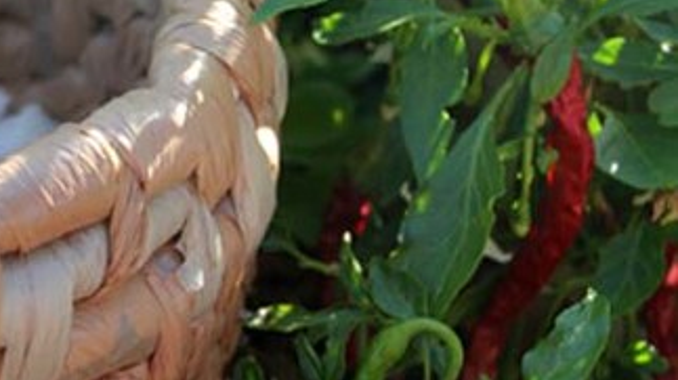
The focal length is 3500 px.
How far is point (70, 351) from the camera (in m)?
0.909
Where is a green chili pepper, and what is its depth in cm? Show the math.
Pixel: (399, 347)
Endpoints: (362, 364), (458, 345)
Size in pixels = sqrt((458 - 362)^2 + (364 - 345)^2) = 98 px
True size: about 2.6 cm
Distance from the camera = focal length * true size / size in pixels = 3500 * 2.6 / 98 = 92.9 cm
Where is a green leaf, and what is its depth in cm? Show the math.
Pixel: (452, 217)
Endpoints: (420, 309), (504, 93)
Size in pixels = sqrt((504 - 420)^2 + (309 - 93)^2) = 232 px
True size: about 6.4 cm
Distance from the camera = focal length * true size / size in pixels = 3500 * 6.4 / 232 = 96.6 cm
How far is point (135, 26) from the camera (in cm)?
109.0
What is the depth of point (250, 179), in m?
0.970
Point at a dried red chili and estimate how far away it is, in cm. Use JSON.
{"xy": [540, 236], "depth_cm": 101.7}
